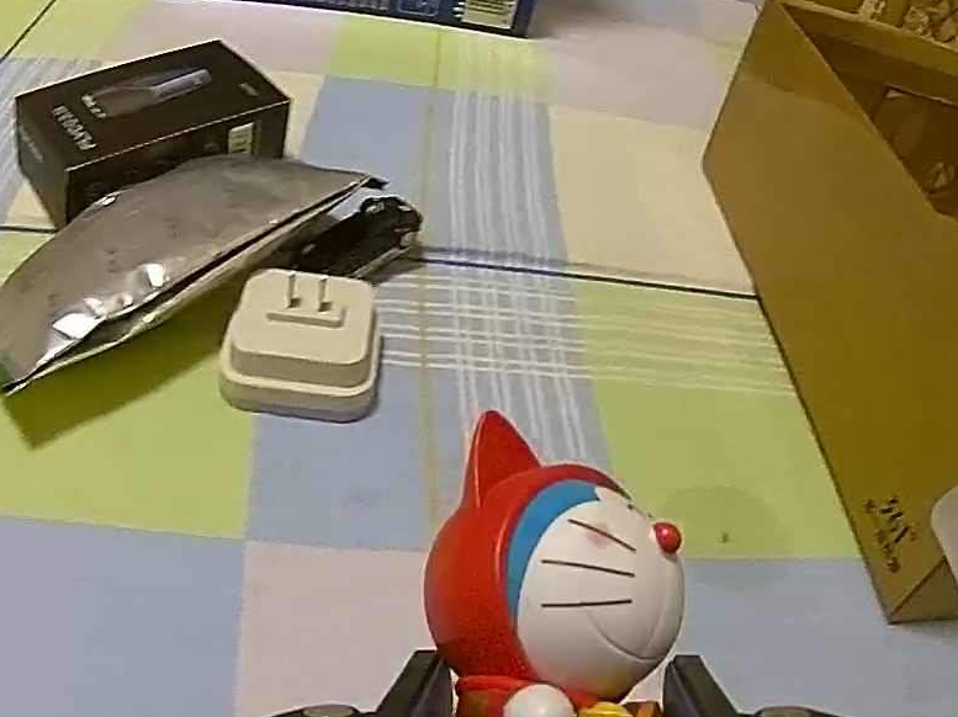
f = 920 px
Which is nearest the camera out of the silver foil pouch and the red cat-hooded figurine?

The red cat-hooded figurine.

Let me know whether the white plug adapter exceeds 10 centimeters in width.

No.

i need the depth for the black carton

39.5 centimeters.

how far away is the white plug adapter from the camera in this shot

34.9 centimeters.

